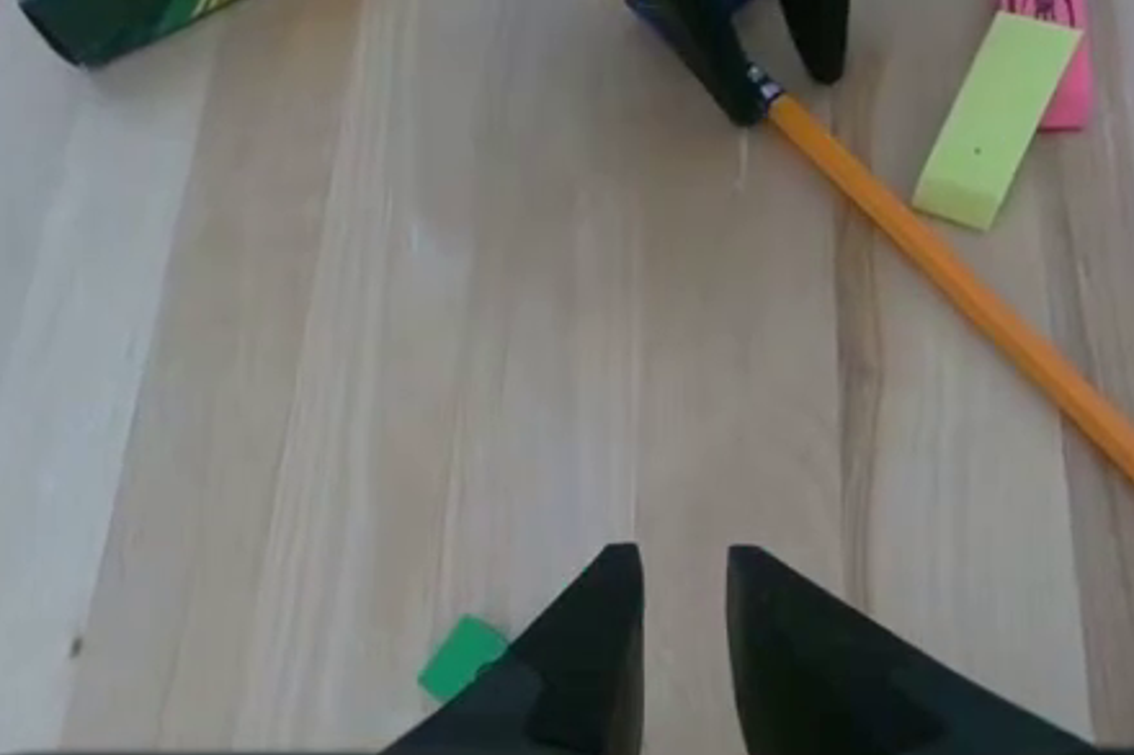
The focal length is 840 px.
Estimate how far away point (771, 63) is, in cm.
22.0
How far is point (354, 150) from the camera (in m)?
0.237
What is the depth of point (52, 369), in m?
0.234
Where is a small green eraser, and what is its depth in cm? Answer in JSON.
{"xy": [1024, 55], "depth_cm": 19.1}
